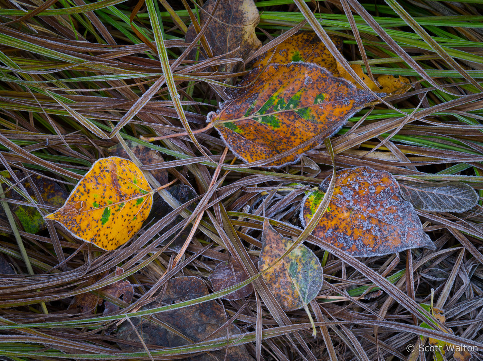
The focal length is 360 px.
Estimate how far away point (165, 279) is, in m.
0.20
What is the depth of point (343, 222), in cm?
19.5
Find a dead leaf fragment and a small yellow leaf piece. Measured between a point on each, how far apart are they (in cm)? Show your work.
Dead leaf fragment: at (287, 113), depth ≈ 18.9 cm
Small yellow leaf piece: at (107, 203), depth ≈ 17.9 cm
Offset in the image plane ≈ 10.3 cm
Depth offset = 18.9 - 17.9 = 1.0 cm
Distance = sqrt(offset in the image plane^2 + depth offset^2) = sqrt(10.3^2 + 1.0^2) = 10.3 cm
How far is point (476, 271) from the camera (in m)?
0.22
